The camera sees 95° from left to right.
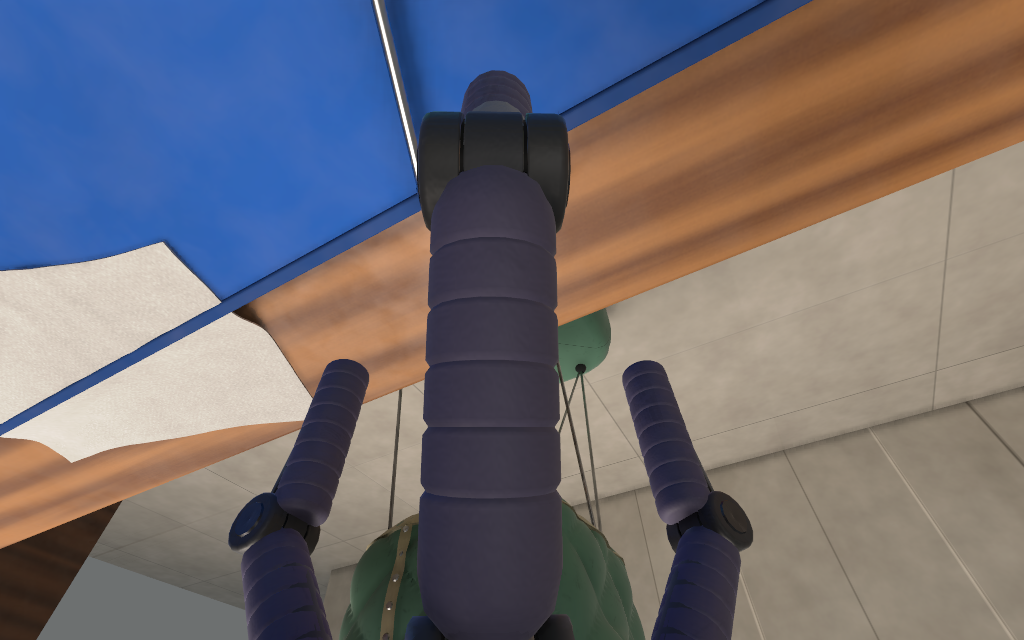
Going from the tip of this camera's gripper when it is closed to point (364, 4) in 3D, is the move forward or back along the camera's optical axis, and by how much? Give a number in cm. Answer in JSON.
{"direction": "forward", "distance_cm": 7.6}

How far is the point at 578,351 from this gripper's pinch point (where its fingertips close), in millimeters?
1042

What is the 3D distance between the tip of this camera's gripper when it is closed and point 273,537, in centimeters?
7.6

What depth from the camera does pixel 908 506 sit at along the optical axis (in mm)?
1535

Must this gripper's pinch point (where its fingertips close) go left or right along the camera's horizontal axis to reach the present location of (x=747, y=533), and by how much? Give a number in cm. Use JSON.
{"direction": "right", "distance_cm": 6.0}

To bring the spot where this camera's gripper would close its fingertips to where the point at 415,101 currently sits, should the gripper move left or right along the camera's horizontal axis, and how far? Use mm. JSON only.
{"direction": "left", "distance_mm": 44}

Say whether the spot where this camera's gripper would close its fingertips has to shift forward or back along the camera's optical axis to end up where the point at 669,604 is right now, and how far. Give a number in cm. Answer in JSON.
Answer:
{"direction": "back", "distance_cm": 3.7}

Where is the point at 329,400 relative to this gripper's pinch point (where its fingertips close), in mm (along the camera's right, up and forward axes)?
(-47, -25, 1)

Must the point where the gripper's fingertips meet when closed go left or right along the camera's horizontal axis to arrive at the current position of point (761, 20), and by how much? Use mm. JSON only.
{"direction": "right", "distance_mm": 116}

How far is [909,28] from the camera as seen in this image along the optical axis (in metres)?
0.231

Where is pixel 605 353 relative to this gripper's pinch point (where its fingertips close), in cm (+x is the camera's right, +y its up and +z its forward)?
(23.9, -8.7, 105.9)

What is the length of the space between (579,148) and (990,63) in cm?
21.0

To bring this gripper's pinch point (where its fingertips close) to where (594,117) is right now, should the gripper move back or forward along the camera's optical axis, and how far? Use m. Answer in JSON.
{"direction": "forward", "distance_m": 0.108}

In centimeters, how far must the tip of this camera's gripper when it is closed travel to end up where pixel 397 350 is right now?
25.8

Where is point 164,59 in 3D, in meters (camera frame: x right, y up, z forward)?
(-0.162, 0.122, 0.222)

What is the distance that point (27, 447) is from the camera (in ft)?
1.492

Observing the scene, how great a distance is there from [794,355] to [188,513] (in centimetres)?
250.2

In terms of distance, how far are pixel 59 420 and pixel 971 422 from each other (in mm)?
2290

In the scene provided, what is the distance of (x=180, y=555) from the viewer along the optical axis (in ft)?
7.849

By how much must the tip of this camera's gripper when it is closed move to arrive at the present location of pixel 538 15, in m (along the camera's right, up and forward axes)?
(0.016, 0.134, 0.080)
